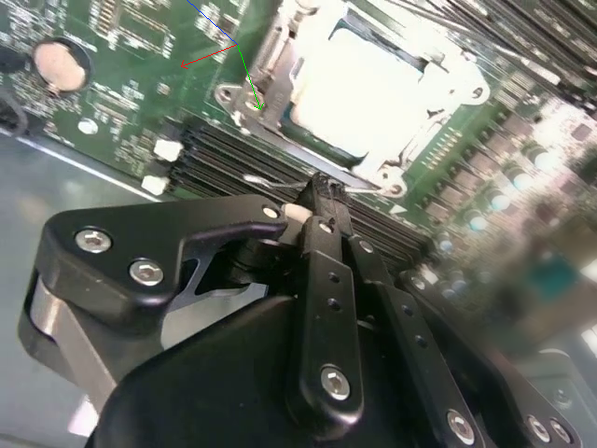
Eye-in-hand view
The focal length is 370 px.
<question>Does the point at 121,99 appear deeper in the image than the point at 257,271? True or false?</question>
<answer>true</answer>
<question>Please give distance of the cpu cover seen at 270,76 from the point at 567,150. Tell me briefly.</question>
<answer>About 141 millimeters.</answer>
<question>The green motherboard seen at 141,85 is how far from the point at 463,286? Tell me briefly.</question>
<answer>Around 202 millimeters, point to point.</answer>
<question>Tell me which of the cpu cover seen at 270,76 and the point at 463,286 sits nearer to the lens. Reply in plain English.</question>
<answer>The cpu cover seen at 270,76, by the look of it.</answer>
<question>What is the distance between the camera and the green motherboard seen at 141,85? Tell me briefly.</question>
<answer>163 millimeters from the camera.</answer>
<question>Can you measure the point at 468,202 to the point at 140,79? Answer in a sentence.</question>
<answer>My estimate is 168 millimeters.</answer>
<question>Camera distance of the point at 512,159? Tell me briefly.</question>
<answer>Depth: 175 millimeters.</answer>
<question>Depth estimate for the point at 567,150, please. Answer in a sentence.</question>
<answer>The camera is 171 millimeters from the point at 567,150.</answer>
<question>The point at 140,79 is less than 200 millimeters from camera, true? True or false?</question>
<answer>true</answer>
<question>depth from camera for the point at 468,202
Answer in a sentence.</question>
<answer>It's about 190 millimeters away.</answer>
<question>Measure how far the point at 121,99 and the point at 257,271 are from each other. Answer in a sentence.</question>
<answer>It comes to 113 millimeters.</answer>
